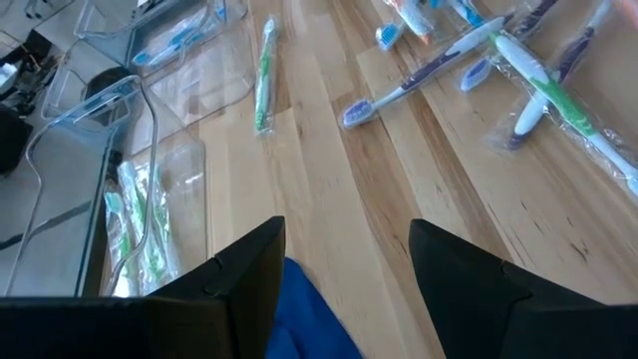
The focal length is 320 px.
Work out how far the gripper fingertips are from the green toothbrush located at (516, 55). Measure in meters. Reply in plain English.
Distance from the fingertips to the green toothbrush located at (516, 55): 0.245 meters.
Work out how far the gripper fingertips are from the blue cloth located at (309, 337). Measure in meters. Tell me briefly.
Distance from the fingertips to the blue cloth: 0.168 meters.
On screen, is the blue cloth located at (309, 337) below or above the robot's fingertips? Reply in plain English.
In the picture, the blue cloth located at (309, 337) is below the robot's fingertips.
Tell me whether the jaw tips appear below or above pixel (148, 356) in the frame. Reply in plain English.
The jaw tips appear above pixel (148, 356) in the frame.
